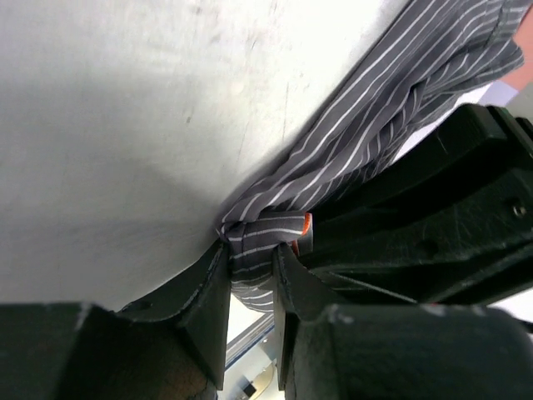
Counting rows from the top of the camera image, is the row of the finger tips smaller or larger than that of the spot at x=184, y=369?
Smaller
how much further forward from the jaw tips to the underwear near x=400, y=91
2.3 inches
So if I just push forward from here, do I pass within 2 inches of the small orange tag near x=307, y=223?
Yes
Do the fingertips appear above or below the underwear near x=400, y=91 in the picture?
Below
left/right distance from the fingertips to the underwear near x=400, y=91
Right: 2.7 inches
